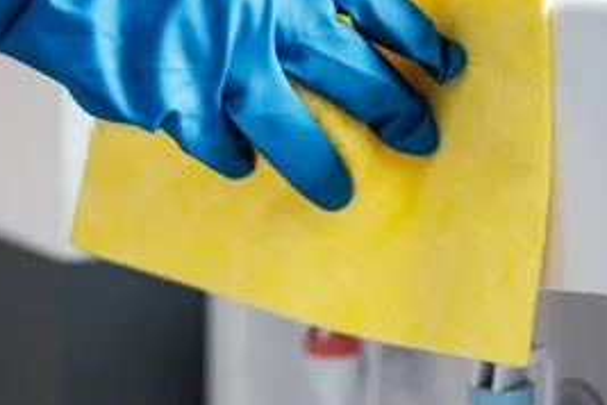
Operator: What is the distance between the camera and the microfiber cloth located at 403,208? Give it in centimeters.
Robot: 80.0 cm
